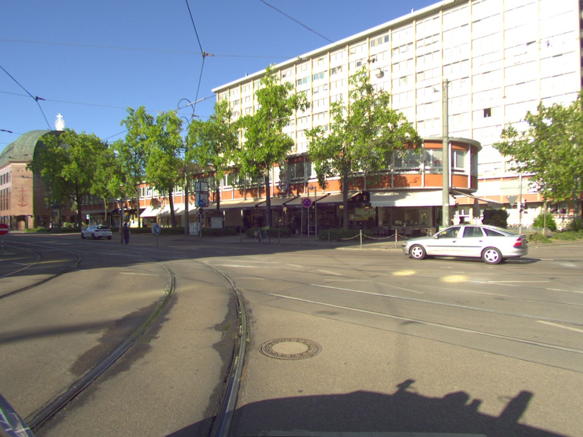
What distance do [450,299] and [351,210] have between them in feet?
83.5

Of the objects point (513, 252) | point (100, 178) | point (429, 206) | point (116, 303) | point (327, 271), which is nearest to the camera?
point (116, 303)

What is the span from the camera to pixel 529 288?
35.7ft

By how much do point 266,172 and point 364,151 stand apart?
392 inches

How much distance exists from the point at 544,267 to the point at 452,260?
9.16ft

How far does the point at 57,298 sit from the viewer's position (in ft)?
37.1

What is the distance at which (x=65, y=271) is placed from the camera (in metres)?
19.4

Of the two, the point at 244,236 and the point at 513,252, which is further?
the point at 244,236

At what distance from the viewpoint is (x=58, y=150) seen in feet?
201

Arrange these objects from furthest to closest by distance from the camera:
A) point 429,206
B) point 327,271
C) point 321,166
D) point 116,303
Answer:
1. point 429,206
2. point 321,166
3. point 327,271
4. point 116,303

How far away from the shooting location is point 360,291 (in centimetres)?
1066

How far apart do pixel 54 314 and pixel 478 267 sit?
13.5m

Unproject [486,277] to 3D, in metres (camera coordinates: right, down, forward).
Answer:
(6.94, 2.04, 13.15)

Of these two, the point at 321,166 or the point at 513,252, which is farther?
the point at 321,166

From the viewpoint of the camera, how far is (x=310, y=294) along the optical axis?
1055 cm

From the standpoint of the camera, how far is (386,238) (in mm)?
32075

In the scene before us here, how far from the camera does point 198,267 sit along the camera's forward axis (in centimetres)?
1897

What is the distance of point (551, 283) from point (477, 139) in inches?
2130

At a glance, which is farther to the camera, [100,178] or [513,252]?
[100,178]

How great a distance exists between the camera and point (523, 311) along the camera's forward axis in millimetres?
7820

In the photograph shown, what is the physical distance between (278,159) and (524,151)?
19.2 metres

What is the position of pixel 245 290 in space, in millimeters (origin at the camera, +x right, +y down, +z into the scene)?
(-1492, 2246, 11722)

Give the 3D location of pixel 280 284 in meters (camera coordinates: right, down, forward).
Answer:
(-0.40, 2.25, 12.80)
